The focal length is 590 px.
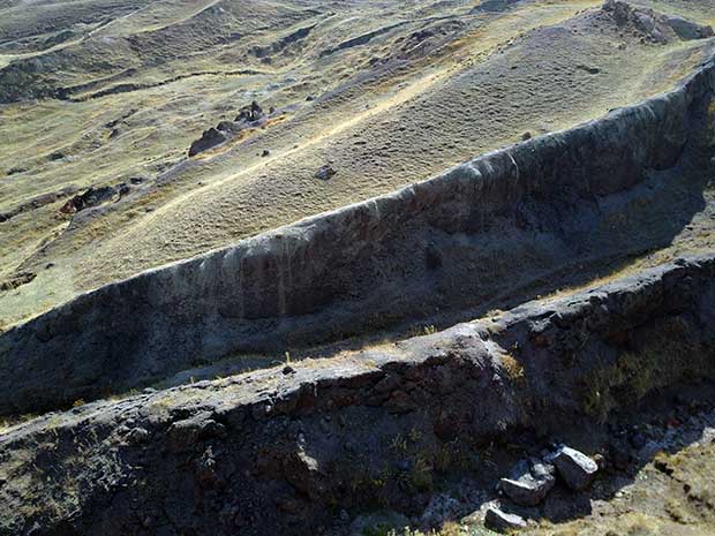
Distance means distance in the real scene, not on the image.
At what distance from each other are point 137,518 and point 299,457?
13.4ft

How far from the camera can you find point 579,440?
1686 cm

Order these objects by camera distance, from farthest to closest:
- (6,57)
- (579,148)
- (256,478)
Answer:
(6,57) → (579,148) → (256,478)

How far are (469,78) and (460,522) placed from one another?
886 inches

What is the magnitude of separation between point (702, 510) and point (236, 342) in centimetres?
1405

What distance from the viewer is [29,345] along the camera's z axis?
65.9 ft

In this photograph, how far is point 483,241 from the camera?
2234 cm

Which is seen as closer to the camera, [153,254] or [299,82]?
[153,254]

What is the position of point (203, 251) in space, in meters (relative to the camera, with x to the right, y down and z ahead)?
(-5.70, -0.60, 21.72)

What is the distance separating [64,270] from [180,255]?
6.47m

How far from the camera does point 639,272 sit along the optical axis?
20.4 meters

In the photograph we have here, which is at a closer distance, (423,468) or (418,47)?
(423,468)

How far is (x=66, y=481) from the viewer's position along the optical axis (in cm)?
1484

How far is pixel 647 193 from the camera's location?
24.8m

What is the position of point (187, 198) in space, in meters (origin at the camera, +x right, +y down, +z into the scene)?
(-7.80, -3.17, 26.91)

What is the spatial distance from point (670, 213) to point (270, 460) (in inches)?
750

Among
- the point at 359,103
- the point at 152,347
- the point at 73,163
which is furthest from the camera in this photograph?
the point at 73,163

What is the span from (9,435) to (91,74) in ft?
209

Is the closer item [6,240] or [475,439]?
[475,439]

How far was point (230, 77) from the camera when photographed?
2625 inches

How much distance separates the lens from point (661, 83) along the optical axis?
27891 millimetres

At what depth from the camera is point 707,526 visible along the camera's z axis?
14164 mm

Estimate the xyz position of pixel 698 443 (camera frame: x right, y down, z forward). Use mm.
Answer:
(9801, 5041, 16875)
